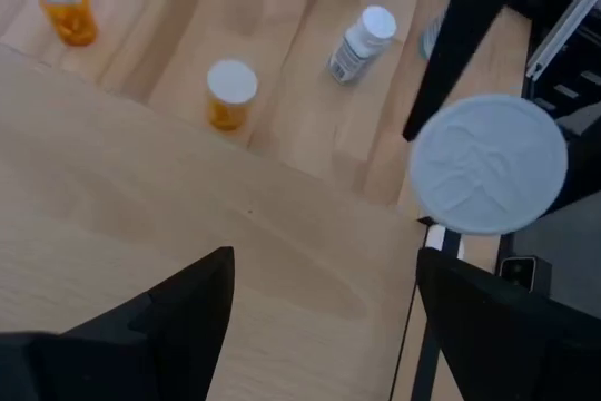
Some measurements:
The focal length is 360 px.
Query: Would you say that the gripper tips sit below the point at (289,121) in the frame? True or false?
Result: True.
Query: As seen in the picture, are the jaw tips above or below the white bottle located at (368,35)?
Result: The jaw tips appear below the white bottle located at (368,35) in the picture.
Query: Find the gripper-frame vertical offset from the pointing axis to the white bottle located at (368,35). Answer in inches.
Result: Move 3.6 inches up.
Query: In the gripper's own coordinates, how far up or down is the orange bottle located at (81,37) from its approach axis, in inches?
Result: Move 3.5 inches up.
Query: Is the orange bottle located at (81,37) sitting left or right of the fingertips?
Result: The orange bottle located at (81,37)? left.
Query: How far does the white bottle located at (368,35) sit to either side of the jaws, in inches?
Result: That's 2.4 inches right.
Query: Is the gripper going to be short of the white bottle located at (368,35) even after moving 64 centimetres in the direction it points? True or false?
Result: false
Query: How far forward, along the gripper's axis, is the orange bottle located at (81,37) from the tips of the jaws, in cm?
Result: 29.2 centimetres more.
